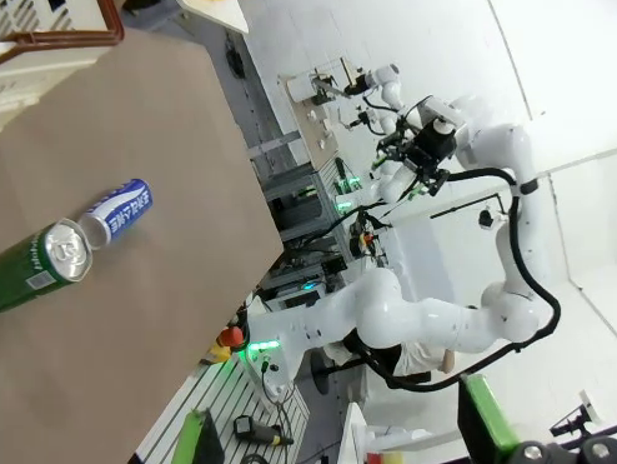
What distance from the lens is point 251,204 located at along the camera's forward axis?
107.3 cm

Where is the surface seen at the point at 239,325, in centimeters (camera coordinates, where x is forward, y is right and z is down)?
(101.6, -16.1, 21.4)

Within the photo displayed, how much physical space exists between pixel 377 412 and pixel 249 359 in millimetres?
3280

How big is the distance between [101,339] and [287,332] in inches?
23.87

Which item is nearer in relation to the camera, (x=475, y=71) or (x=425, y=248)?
(x=425, y=248)

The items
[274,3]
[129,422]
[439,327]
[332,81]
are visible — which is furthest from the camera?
[274,3]

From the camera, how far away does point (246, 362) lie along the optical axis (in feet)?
3.41

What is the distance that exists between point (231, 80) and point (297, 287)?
196.8 cm

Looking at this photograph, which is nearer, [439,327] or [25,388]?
[25,388]

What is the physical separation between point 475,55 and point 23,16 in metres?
4.31

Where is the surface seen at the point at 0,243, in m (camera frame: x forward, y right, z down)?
(0.393, -0.320, 0.004)

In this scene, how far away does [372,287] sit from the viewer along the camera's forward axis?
99.4cm

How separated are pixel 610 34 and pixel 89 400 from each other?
15.920 feet

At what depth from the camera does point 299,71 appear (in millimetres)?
4476

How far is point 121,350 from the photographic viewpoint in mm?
526

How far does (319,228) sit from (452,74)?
94.99 inches

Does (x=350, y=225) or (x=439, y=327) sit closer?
(x=439, y=327)

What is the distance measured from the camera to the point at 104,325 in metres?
0.51

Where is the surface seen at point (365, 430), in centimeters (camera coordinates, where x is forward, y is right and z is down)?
(140.2, 18.7, 66.4)

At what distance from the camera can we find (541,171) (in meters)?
4.10

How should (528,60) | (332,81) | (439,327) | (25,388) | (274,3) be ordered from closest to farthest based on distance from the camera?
(25,388), (439,327), (332,81), (528,60), (274,3)

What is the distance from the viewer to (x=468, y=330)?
968 millimetres

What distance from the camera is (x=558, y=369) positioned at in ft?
10.43
